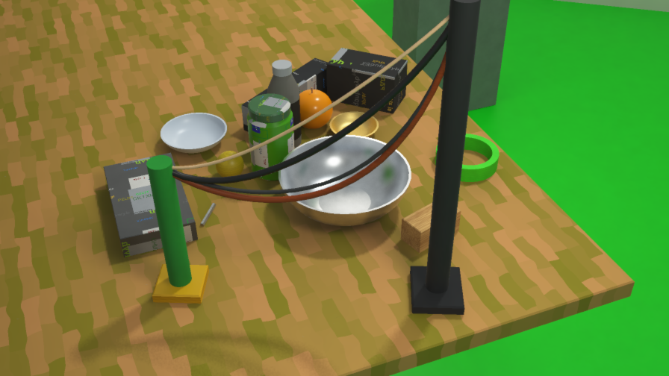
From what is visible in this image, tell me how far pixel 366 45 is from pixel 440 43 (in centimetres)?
77.5

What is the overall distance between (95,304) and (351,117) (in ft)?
1.740

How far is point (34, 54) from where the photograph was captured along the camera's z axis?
1.507m

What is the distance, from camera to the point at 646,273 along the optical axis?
7.542 ft

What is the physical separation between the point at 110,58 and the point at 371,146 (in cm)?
61.9

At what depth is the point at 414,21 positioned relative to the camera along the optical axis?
8.935ft

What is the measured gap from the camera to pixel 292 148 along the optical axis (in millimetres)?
1155

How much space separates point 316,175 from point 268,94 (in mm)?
140

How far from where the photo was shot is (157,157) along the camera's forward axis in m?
0.880

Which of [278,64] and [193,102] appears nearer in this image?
[278,64]

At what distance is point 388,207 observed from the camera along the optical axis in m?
1.039

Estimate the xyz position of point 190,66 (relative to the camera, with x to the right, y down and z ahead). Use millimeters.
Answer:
(-274, -230, 1461)

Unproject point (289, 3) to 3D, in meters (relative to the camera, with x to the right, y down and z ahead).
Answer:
(-0.099, -0.404, 1.683)

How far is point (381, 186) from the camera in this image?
3.743ft

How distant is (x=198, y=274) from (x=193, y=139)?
0.332 m

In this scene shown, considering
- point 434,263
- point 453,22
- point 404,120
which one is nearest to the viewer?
point 453,22

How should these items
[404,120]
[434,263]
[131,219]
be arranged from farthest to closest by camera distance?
1. [404,120]
2. [131,219]
3. [434,263]

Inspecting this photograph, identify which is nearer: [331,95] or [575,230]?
[575,230]

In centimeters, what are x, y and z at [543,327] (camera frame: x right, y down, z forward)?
(57.8, 38.8, 213.2)

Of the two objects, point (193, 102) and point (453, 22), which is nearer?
point (453, 22)

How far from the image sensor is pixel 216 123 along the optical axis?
4.175 feet

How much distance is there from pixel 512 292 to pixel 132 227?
50.8 cm

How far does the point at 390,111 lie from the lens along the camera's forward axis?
132.0 centimetres
